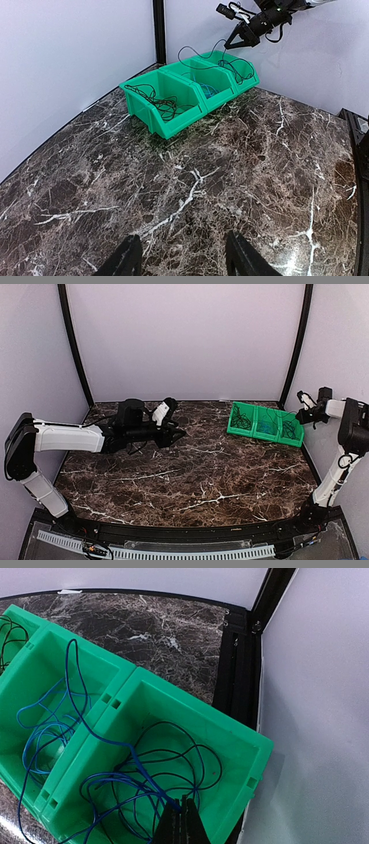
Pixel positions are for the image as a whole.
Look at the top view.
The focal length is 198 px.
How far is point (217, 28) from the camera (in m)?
0.594
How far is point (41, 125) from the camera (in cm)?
42.6
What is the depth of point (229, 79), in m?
0.483
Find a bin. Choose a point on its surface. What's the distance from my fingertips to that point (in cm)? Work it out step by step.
Where the fingertips would meet: pixel (184, 243), depth ≈ 9.2 cm
Bin: pixel (151, 118), depth ≈ 39.9 cm
Forward = object depth − fingertip depth = 39.9 − 9.2 = 30.7 cm
Right of the fingertips ≈ -6.0 cm
Down from the fingertips ≈ -9.6 cm
Straight-line distance = √(forward² + right² + down²) = √(30.7² + (-6.0)² + (-9.6)²) = 32.7 cm
